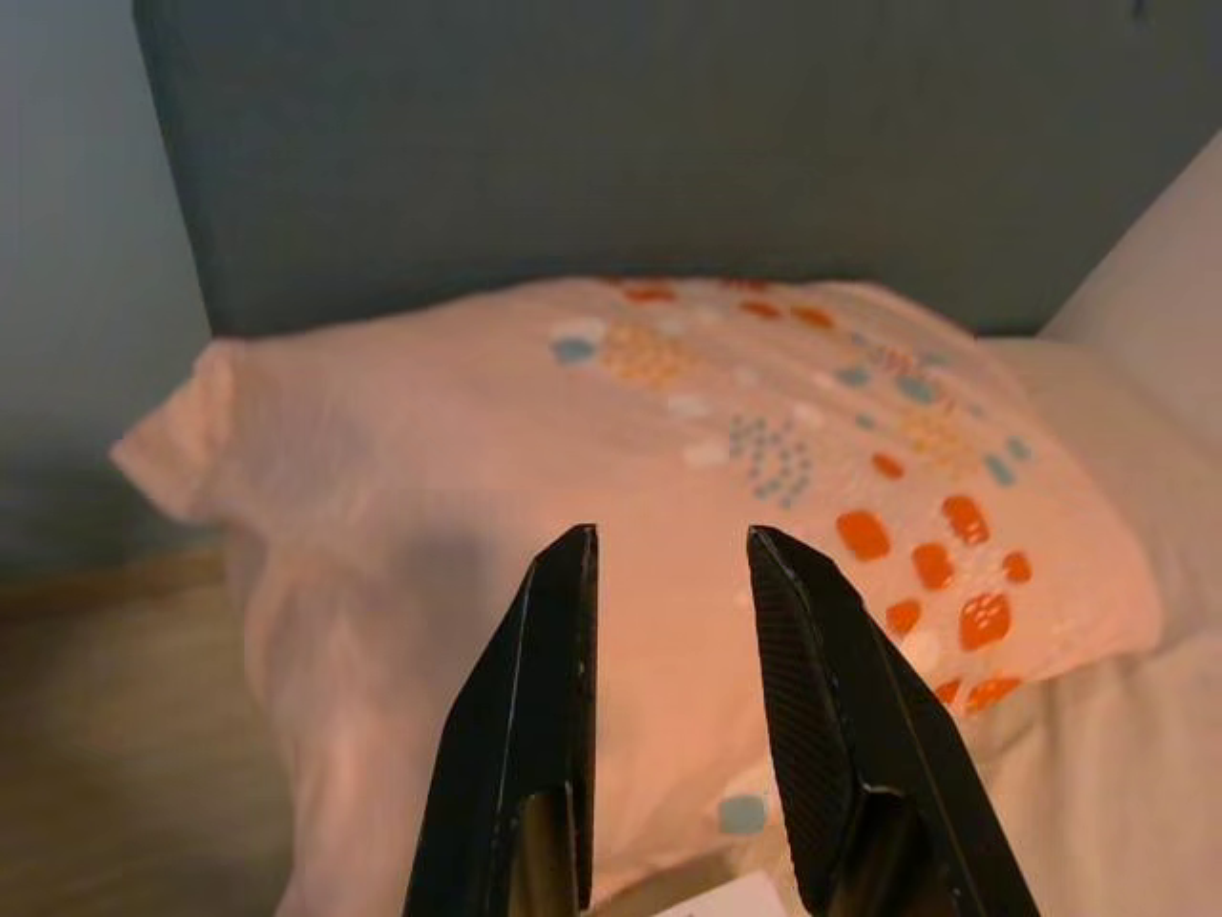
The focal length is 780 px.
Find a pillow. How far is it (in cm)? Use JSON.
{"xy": [388, 467], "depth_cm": 40.8}
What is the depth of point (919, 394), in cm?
52.6
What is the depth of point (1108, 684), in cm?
56.4
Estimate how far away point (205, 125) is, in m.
0.41
